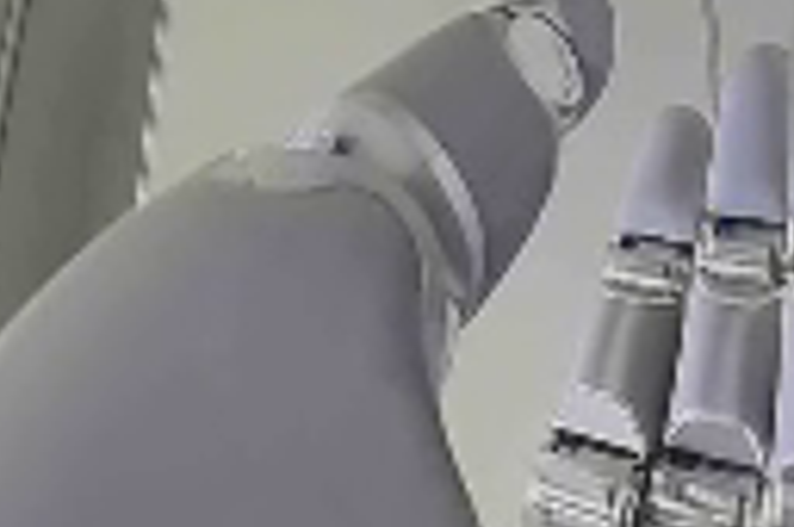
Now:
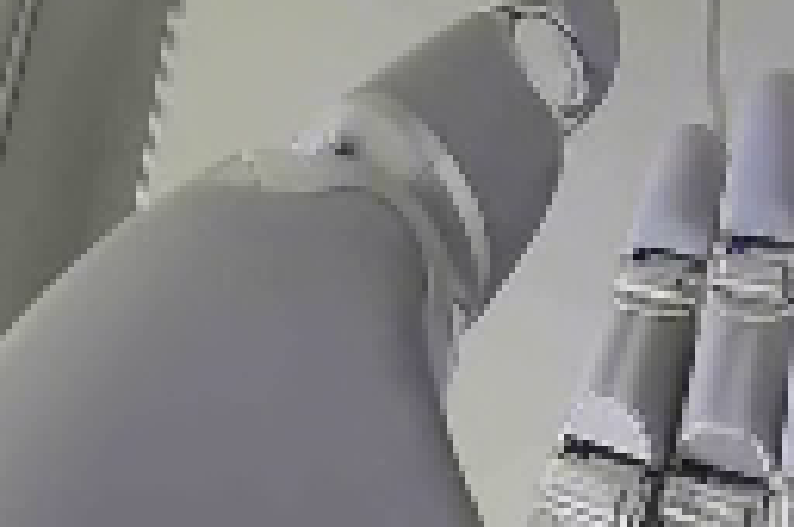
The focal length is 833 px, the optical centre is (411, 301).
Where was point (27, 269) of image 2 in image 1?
[33, 257]
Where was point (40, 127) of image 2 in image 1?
[38, 115]
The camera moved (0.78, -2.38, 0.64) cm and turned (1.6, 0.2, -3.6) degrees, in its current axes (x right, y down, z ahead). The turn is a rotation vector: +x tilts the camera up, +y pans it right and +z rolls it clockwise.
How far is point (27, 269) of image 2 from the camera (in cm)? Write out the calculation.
Same point in image 1: (33, 257)
Lens distortion: too large to triangulate
Depth by eye: about 163.8 cm
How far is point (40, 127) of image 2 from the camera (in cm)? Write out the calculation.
Same point in image 1: (38, 115)
Lens distortion: too large to triangulate
Depth by eye: about 171.0 cm
